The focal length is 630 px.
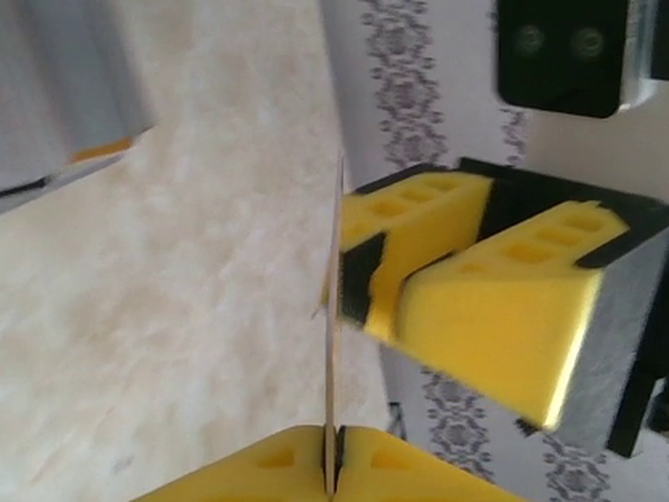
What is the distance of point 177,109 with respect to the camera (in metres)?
0.401

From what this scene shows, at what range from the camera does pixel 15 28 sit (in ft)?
0.645

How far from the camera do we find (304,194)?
1.917ft

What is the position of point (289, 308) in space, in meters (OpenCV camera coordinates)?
(-0.038, 0.048, 0.531)

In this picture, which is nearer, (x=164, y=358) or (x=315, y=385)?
(x=164, y=358)

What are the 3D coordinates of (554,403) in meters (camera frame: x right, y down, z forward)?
(0.044, 0.031, 0.128)

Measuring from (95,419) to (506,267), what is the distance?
0.249 m

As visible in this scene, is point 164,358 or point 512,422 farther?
point 512,422

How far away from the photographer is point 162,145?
38.2 centimetres

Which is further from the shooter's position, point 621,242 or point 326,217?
point 326,217

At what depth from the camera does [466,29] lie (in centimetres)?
66.1

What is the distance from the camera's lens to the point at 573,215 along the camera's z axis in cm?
15.4

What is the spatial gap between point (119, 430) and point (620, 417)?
248mm

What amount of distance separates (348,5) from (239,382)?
448 millimetres

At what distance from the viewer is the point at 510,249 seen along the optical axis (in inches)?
5.47

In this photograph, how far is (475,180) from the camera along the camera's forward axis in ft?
0.586

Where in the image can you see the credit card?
(334, 323)
